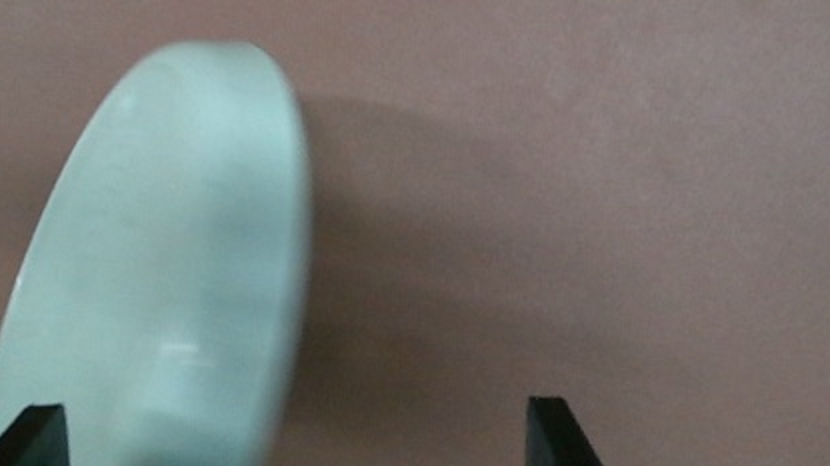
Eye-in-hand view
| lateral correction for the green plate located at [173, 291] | Left |
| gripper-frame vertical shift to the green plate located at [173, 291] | 22 mm up |
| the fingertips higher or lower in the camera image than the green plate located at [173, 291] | Lower |
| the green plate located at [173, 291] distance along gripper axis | 15 mm |
